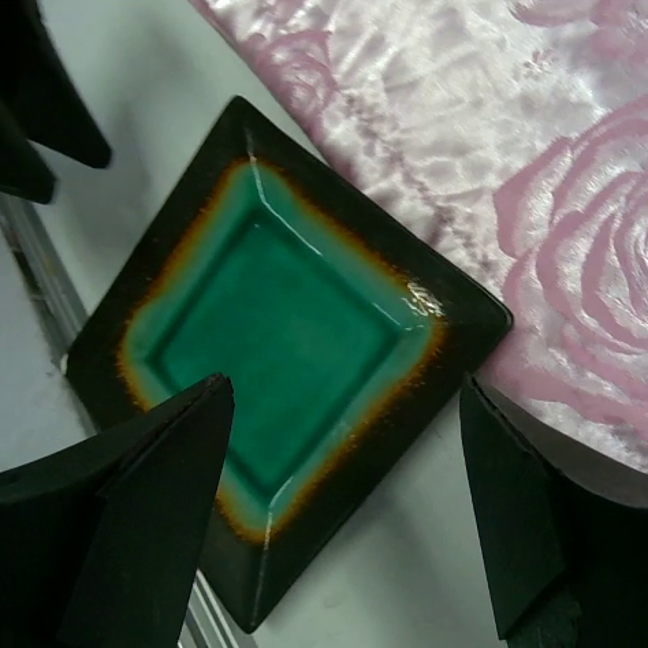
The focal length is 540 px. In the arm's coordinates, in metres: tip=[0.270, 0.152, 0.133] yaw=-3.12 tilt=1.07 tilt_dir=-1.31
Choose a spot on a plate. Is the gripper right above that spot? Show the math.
Plate: pixel (268, 278)
Where the gripper would land: (440, 392)
Gap right in the picture ≈ -0.102 m
Gap up in the picture ≈ 0.063 m
Picture right, in the arm's axes = (cos(yaw), sin(yaw)) = (cos(-3.12), sin(-3.12)) = (-1.000, -0.022)
Picture up, in the arm's axes = (-sin(yaw), cos(yaw)) = (0.022, -1.000)
Move = gap right × picture right + gap up × picture up = -0.102 × (-1.000, -0.022) + 0.063 × (0.022, -1.000) = (0.103, -0.061) m
Goal = tip + move = (0.270, 0.152) + (0.103, -0.061) = (0.373, 0.091) m
Length of the move = √(0.103² + (-0.061)²) = 0.120 m
Lined up (within 0.02 m)? 0.120 ≥ 0.02, so no
